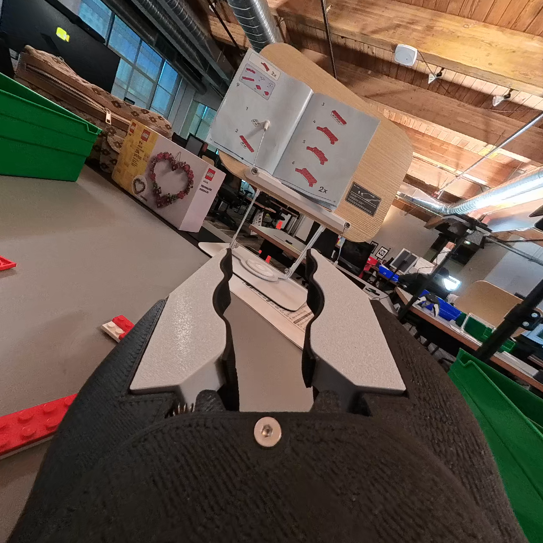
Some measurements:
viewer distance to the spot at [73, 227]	282 millimetres
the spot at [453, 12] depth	2448 millimetres
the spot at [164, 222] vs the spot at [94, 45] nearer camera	the spot at [164, 222]
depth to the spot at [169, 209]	466 millimetres
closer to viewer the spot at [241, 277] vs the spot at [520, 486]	the spot at [520, 486]
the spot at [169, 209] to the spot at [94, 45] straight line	6418 millimetres
